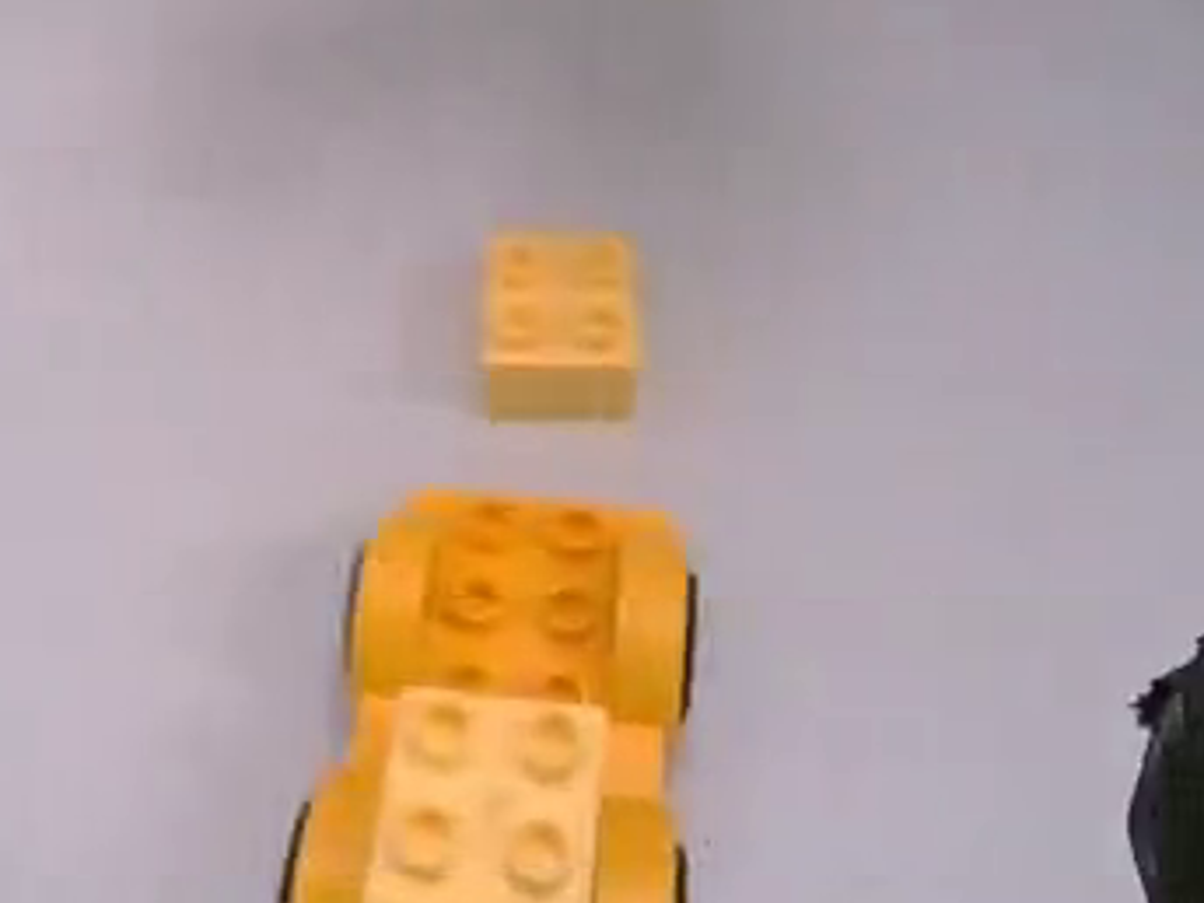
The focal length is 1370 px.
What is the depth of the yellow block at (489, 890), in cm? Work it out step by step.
Actual size ≈ 3.2 cm
Opposite edges: (367, 877), (590, 902)
Apparent size = √((590 − 367)² + (902 − 877)²) = 224 px
Distance from the camera = focal length × actual size ÷ apparent size = 1370 × 3.2 ÷ 224 = 19.6 cm
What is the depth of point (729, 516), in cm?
27.5
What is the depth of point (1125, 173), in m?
0.337
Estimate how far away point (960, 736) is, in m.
0.243
